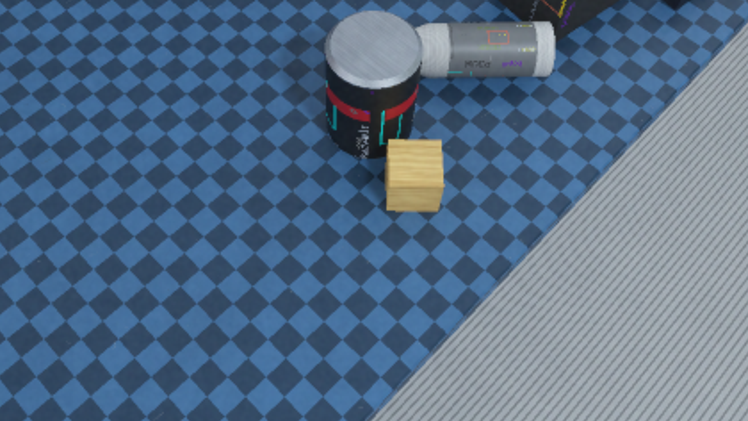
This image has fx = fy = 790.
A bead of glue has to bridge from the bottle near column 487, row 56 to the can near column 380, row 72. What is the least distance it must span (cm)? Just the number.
1.0
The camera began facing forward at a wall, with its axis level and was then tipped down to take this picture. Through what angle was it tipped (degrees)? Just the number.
63
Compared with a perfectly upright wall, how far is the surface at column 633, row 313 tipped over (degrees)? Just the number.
90
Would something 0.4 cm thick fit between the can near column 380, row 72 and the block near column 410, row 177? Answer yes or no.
yes
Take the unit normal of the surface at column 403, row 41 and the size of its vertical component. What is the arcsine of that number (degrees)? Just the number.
90
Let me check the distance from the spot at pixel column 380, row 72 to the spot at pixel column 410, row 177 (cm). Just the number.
8.8
